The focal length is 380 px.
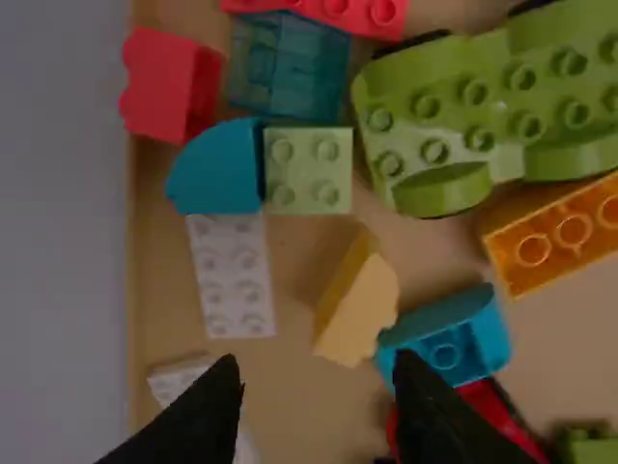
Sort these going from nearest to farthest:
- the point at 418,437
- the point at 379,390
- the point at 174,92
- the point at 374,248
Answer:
the point at 418,437
the point at 174,92
the point at 374,248
the point at 379,390

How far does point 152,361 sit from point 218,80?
0.460 feet

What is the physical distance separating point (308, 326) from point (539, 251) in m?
0.105

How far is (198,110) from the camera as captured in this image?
0.131 meters

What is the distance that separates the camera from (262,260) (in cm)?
16.5

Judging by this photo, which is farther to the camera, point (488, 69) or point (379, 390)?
point (379, 390)

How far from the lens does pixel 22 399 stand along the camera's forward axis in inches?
8.26

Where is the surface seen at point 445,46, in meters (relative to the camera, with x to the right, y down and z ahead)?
(0.041, -0.061, 0.120)

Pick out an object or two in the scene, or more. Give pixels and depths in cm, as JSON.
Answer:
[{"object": "light green brick", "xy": [309, 171], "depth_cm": 14.0}, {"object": "white brick", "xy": [233, 275], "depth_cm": 16.8}, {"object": "rounded blue block", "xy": [220, 173], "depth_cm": 13.0}, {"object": "orange brick", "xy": [560, 237], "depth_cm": 14.4}, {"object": "pale yellow block", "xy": [357, 307], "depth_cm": 14.4}]

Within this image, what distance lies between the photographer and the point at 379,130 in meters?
0.131

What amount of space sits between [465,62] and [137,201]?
0.455ft

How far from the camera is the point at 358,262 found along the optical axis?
0.143 m

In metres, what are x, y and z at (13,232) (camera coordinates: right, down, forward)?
(-0.143, -0.002, 0.175)

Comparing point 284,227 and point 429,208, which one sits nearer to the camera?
point 429,208

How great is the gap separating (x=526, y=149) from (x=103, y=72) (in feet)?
0.540

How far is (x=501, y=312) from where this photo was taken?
7.09 inches

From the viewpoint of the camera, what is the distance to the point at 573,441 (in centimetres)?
19.2

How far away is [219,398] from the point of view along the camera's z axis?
75mm
